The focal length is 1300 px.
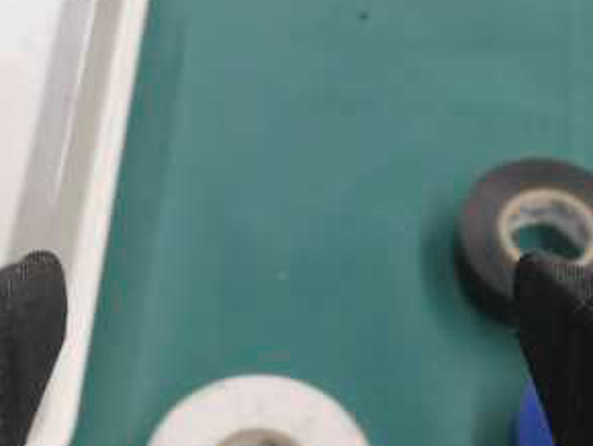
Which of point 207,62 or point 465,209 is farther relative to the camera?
point 207,62

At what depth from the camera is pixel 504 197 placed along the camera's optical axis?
1.584 ft

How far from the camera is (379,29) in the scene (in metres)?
0.549

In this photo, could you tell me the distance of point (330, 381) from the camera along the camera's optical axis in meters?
0.456

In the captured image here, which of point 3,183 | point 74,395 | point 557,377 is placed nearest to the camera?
point 557,377

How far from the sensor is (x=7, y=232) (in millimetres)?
482

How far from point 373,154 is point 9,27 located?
6.33 inches

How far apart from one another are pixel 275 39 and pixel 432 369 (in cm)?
16.2

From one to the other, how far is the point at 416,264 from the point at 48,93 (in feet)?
0.534

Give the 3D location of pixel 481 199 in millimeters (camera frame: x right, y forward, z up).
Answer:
(68, 483, 9)

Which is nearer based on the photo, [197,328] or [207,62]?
[197,328]

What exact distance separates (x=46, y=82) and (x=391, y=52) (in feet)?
0.467

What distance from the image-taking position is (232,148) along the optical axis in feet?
1.674

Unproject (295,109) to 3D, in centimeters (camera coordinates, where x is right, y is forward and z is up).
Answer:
(0.0, 52.3, 4.6)

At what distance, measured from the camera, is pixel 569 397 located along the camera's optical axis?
145 millimetres

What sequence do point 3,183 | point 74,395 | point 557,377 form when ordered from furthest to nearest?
point 3,183, point 74,395, point 557,377

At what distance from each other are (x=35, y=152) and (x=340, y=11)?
0.472 ft

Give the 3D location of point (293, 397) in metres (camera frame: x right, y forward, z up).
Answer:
(-0.001, 0.432, -0.058)

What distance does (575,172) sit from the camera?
0.490m

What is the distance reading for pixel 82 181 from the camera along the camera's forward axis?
0.459 metres

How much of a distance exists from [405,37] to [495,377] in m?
0.160

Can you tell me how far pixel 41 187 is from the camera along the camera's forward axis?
0.495m

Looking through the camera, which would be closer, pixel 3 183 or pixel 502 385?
pixel 502 385
